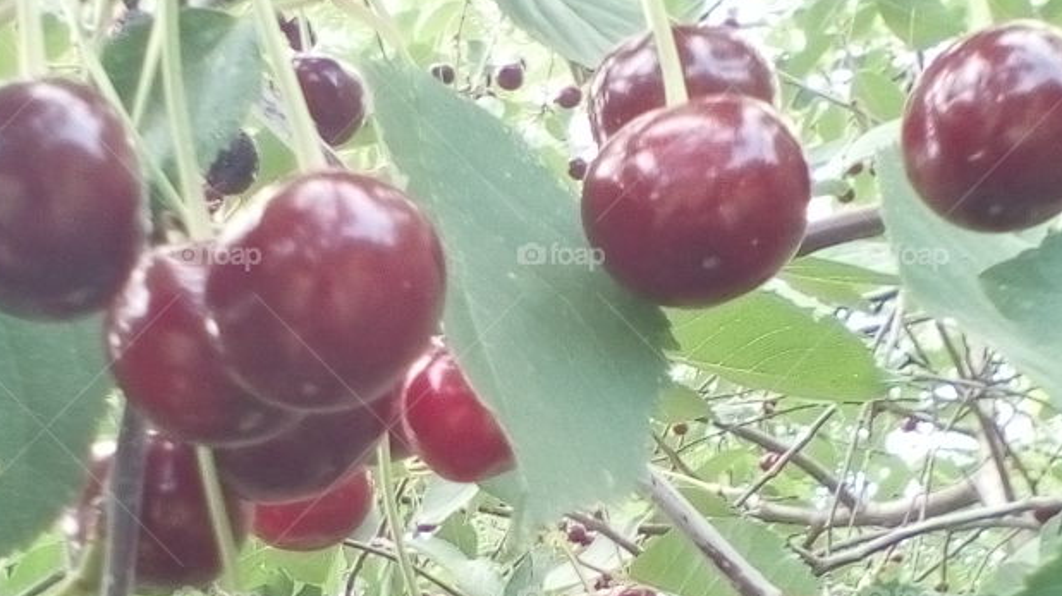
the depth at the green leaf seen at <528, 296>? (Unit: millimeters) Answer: 216 millimeters.
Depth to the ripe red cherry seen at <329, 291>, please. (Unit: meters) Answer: 0.193 meters or so.
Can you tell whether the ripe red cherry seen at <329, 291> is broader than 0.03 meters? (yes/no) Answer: No
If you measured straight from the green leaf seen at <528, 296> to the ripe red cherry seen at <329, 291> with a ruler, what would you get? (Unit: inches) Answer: Roughly 1.1 inches.
